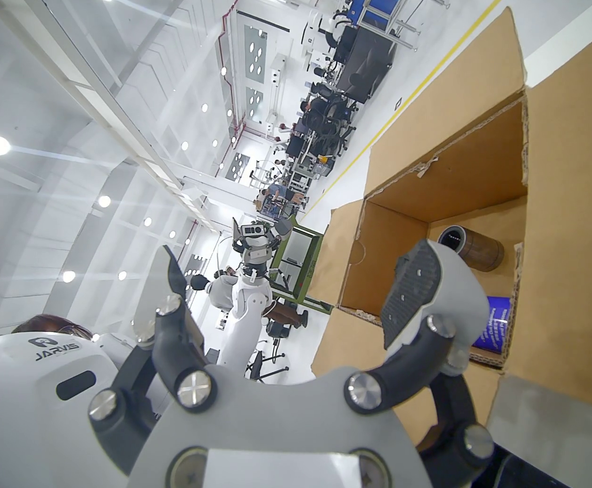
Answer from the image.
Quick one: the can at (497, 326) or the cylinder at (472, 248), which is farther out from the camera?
The cylinder is more distant.
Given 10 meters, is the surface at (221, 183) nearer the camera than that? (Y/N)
Y.
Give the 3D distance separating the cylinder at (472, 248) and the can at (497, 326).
Estimated: 0.11 meters.
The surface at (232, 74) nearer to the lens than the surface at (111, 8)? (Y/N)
N.
